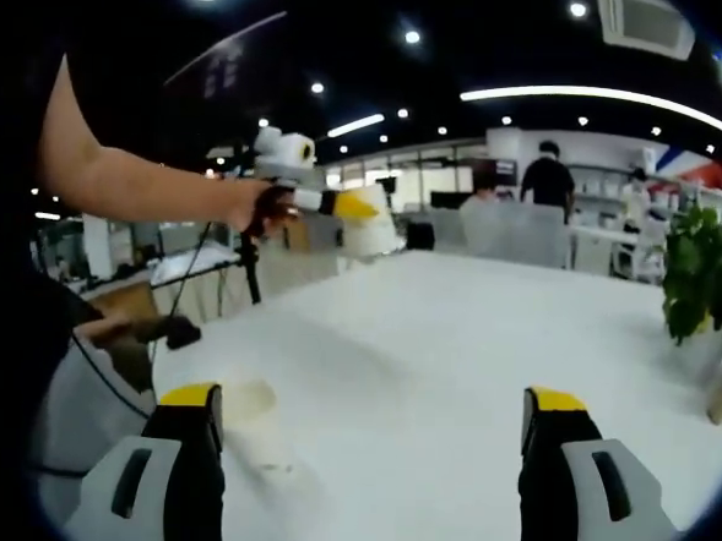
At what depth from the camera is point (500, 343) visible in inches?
16.73

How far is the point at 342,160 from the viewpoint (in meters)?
5.918

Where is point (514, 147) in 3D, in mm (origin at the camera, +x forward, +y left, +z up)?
(4004, -2946, 2423)

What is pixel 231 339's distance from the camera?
0.514 meters

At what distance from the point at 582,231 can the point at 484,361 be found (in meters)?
2.539

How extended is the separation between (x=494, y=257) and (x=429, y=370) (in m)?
0.868

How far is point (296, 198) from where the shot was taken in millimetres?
286

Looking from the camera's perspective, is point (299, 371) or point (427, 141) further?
point (427, 141)

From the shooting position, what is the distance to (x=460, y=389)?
1.069 ft

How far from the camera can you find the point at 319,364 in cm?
42.2

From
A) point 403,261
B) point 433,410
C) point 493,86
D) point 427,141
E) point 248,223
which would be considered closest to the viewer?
point 433,410

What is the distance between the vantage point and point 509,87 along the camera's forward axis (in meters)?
2.272

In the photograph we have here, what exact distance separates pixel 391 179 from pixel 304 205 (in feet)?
15.725

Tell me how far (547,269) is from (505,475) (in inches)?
36.04

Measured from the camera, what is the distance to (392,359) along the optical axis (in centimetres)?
42.2

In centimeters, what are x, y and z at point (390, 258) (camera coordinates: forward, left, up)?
(116.4, -13.2, 5.2)

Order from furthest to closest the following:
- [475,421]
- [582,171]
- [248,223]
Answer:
1. [582,171]
2. [248,223]
3. [475,421]

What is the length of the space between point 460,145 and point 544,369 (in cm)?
601.7

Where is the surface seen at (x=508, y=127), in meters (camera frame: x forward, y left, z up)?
(3.962, -2.862, 2.846)

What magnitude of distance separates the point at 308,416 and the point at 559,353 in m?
0.434

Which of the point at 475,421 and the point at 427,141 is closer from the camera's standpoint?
the point at 475,421

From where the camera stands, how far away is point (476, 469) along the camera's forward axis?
0.192 metres

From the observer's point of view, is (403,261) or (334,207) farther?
(403,261)
